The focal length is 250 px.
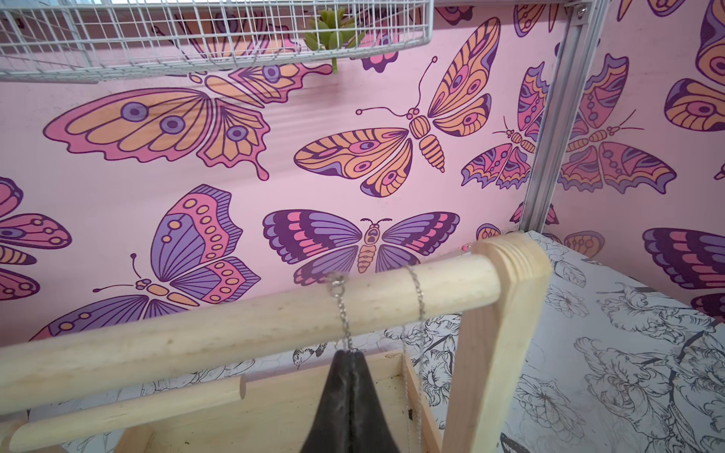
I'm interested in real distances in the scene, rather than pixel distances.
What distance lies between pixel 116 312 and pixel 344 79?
0.430 meters

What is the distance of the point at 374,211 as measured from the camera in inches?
17.43

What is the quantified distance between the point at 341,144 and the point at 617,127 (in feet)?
1.528

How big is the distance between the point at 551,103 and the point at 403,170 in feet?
1.058

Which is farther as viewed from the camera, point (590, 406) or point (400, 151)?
point (400, 151)

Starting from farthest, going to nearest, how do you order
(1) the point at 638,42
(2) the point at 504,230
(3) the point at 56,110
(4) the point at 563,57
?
(2) the point at 504,230 > (4) the point at 563,57 > (1) the point at 638,42 > (3) the point at 56,110

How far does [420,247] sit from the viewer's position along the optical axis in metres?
0.512

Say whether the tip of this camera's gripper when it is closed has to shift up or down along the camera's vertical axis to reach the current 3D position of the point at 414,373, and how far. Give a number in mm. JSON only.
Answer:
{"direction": "down", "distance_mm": 111}

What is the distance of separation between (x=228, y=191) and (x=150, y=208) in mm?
92

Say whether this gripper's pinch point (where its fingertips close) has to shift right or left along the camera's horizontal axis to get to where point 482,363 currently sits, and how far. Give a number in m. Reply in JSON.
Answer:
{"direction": "right", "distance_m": 0.056}

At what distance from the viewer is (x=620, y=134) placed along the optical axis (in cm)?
42.2

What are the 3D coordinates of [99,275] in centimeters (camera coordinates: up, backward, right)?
(-6.4, -32.3, -31.9)

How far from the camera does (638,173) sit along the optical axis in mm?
414

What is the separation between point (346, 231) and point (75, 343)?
36.6cm

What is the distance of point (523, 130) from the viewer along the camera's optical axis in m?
0.495

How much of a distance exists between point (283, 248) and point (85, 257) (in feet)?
0.780

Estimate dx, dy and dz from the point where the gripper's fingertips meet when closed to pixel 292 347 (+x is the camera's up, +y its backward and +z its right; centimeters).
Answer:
(1.1, 0.9, -2.0)

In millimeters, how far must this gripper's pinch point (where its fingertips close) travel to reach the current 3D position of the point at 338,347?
280

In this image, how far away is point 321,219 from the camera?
1.347 ft

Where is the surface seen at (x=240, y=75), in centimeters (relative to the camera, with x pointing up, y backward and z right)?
(16.5, -30.5, -13.2)

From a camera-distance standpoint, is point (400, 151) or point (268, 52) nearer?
point (268, 52)

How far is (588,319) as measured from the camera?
14.06 inches

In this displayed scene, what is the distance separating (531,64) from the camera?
1.454 feet

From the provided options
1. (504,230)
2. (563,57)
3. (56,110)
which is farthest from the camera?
(504,230)

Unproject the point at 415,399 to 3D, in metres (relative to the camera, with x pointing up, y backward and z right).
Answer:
(-0.180, -0.274, 0.070)

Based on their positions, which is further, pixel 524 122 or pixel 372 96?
pixel 524 122

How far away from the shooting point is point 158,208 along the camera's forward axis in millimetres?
322
